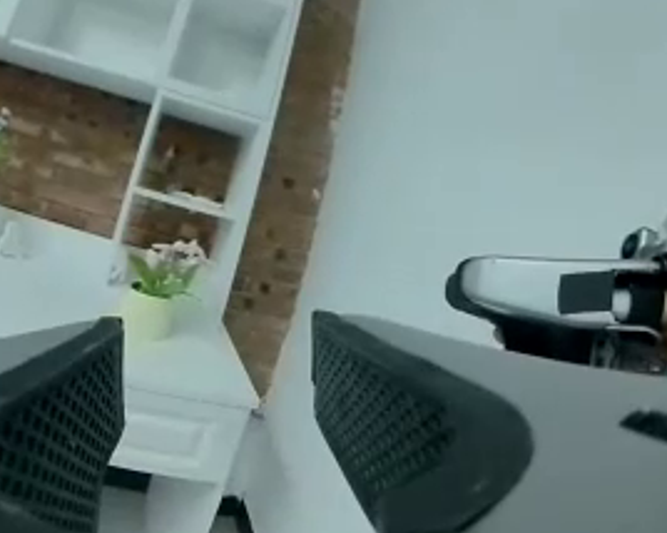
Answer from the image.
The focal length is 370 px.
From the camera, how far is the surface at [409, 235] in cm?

91.9 centimetres

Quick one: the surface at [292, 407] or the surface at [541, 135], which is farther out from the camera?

the surface at [292, 407]

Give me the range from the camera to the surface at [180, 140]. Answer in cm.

102.8 centimetres

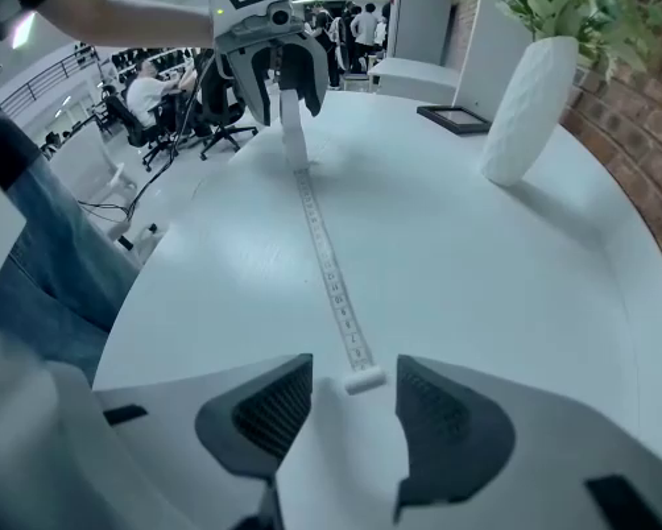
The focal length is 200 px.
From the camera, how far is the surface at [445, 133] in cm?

28.1 centimetres

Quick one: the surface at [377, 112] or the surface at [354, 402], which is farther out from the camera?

the surface at [377, 112]

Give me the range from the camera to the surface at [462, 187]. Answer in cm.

20.5 centimetres

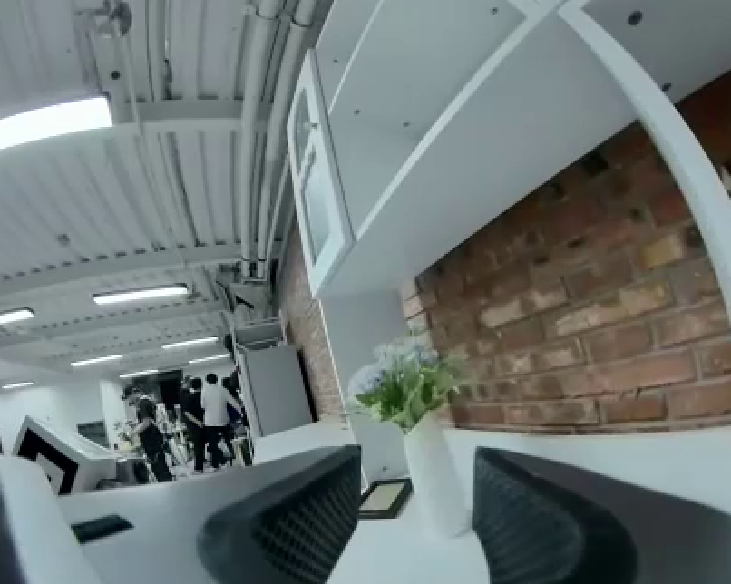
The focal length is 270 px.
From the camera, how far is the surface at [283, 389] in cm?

261.2 centimetres

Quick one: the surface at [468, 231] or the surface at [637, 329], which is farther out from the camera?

the surface at [468, 231]

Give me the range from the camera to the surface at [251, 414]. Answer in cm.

243.8 centimetres

